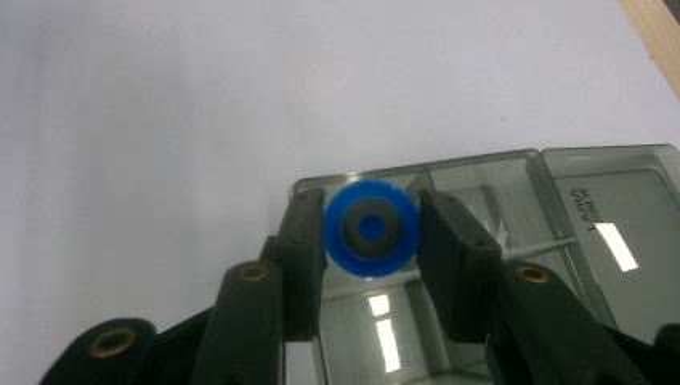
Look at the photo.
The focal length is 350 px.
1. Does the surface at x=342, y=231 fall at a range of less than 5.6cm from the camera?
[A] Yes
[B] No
[B] No
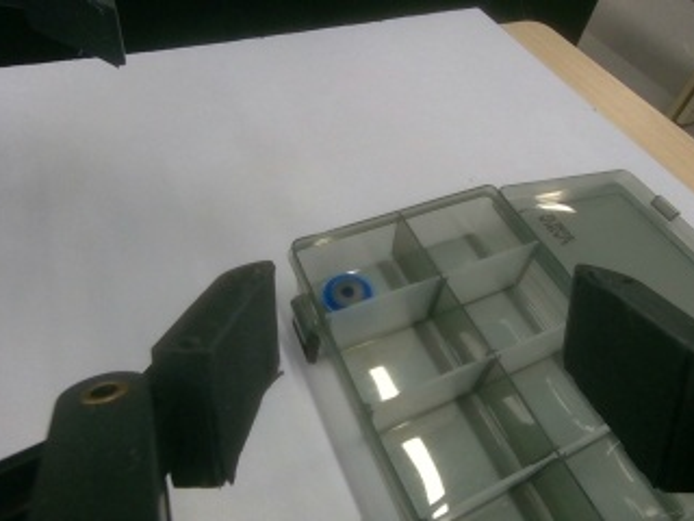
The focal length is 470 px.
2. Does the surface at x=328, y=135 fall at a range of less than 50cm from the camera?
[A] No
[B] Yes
[B] Yes
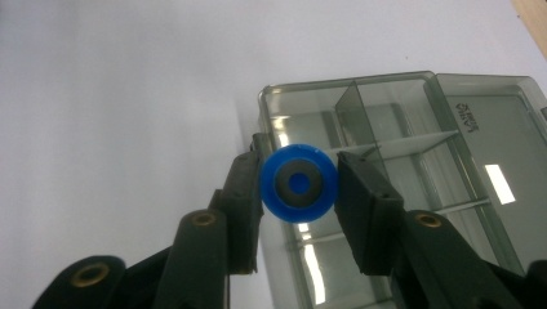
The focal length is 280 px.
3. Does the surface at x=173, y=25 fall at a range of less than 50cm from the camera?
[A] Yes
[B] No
[A] Yes
